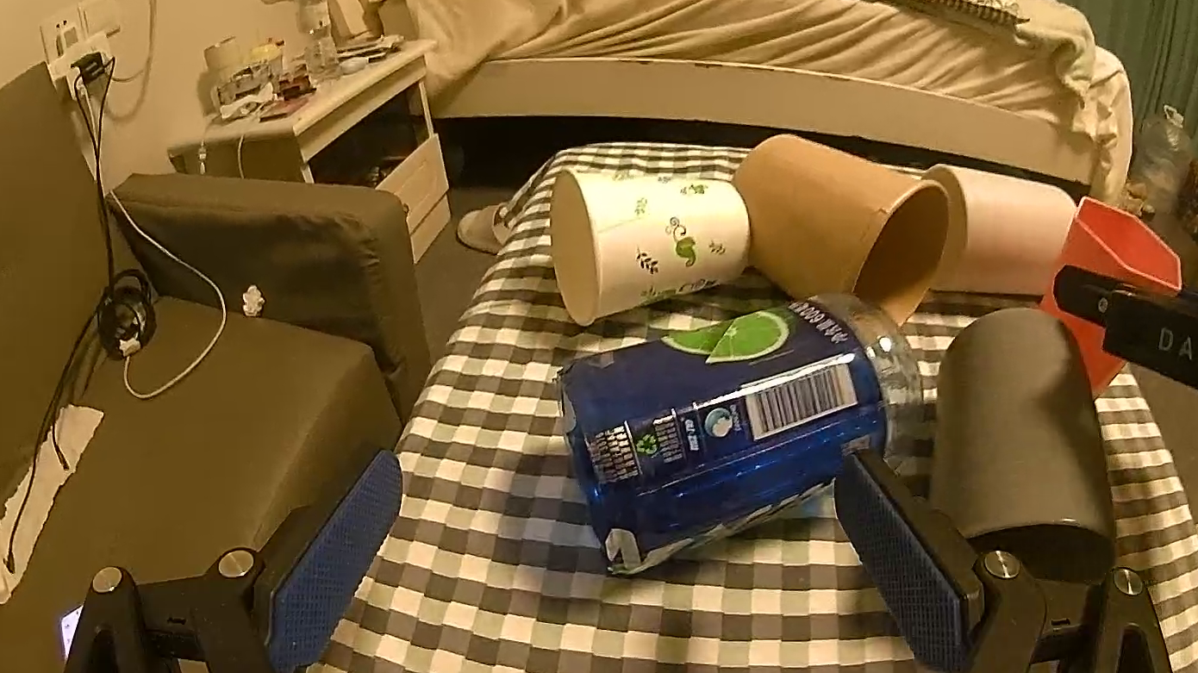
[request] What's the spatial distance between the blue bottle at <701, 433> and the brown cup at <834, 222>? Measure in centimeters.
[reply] 11.6 centimeters.
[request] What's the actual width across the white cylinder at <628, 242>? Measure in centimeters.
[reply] 5.6 centimeters.
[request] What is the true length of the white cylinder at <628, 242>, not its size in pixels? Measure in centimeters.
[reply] 9.3 centimeters.
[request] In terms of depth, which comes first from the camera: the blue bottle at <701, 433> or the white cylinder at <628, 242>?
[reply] The blue bottle.
